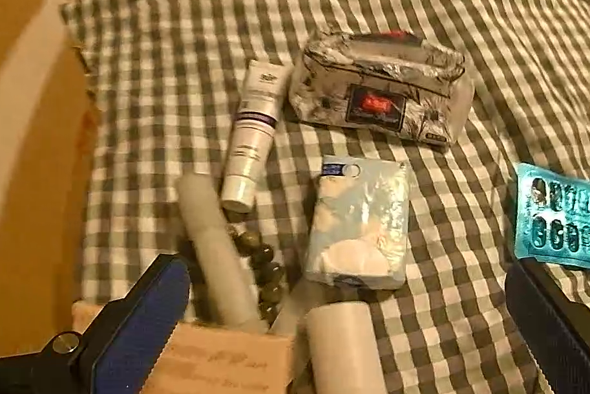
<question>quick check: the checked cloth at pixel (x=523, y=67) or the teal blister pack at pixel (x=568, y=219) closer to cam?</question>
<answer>The teal blister pack, it seems.</answer>
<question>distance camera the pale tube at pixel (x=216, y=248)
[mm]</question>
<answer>Approximately 195 millimetres.</answer>
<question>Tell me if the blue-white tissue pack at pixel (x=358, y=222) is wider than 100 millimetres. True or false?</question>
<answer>false</answer>
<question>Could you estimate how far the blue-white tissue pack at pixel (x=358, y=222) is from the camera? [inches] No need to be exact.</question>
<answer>About 8 inches.</answer>
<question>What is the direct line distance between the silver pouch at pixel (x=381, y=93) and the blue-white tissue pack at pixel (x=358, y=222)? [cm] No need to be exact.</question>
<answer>9 centimetres</answer>
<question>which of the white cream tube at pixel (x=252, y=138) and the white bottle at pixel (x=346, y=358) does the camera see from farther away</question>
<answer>The white cream tube sits farther back.</answer>
